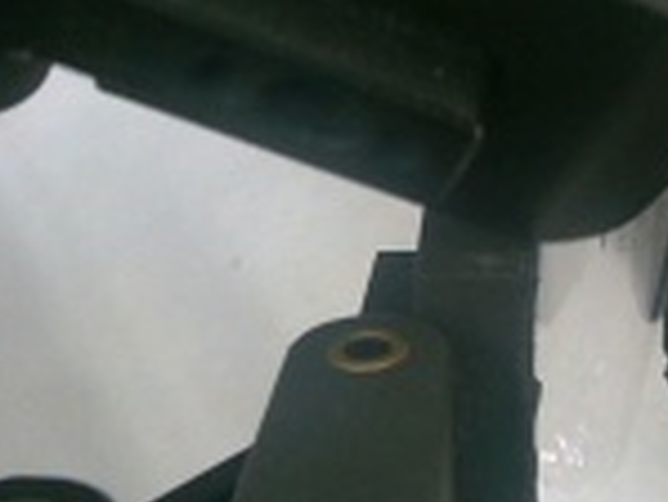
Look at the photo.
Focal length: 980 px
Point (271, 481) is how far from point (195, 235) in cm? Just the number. 16.8
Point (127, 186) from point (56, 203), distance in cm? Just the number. 1.6
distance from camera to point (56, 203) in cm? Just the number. 24.1
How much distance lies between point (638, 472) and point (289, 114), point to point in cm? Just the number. 13.3
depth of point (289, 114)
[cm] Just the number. 7.2
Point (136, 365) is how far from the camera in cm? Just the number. 21.4
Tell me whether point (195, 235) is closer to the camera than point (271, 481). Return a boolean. false
